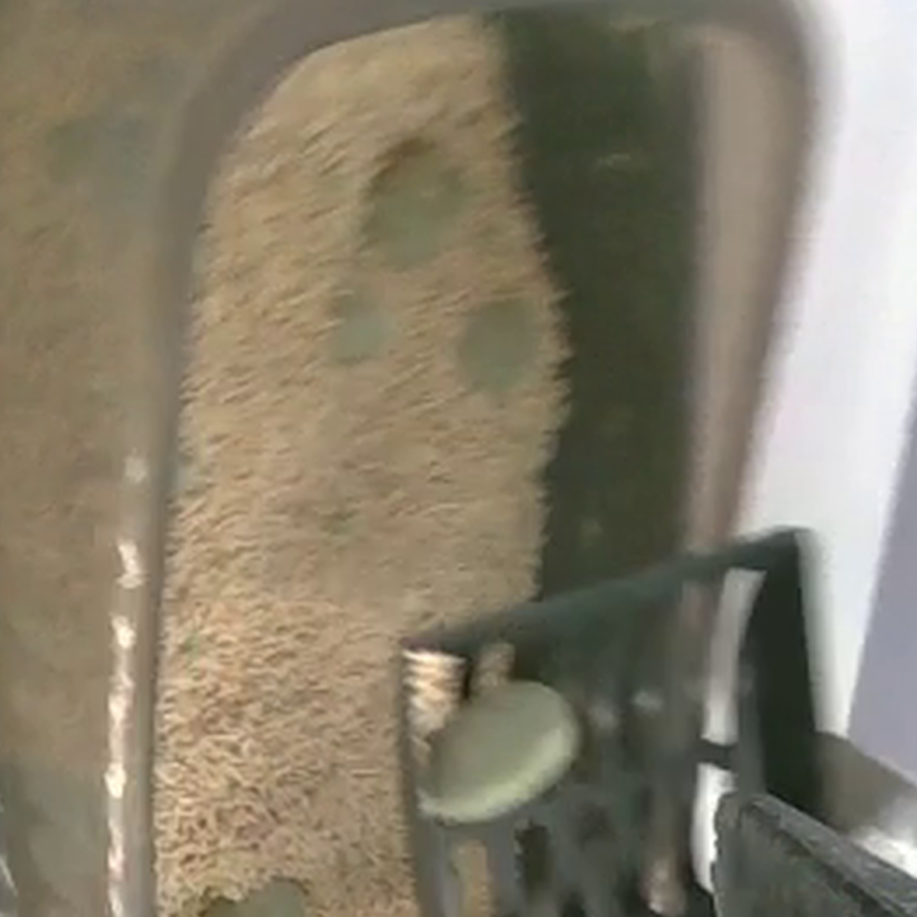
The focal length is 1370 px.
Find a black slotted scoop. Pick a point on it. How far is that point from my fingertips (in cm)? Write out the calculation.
Where the fingertips would meet: at (308, 830), depth ~ 14.9 cm
Black slotted scoop: at (565, 754), depth ~ 30.0 cm
Ahead = object depth - fingertip depth = 30.0 - 14.9 = 15.1 cm
Right of the fingertips ~ 5.4 cm
Down from the fingertips ~ 0.2 cm
Total distance = sqrt(ahead**2 + right**2 + down**2) = sqrt(15.1**2 + 5.4**2 + 0.2**2) = 16.0 cm
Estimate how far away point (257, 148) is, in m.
0.337
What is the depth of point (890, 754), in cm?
80.8
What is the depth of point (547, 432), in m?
0.451
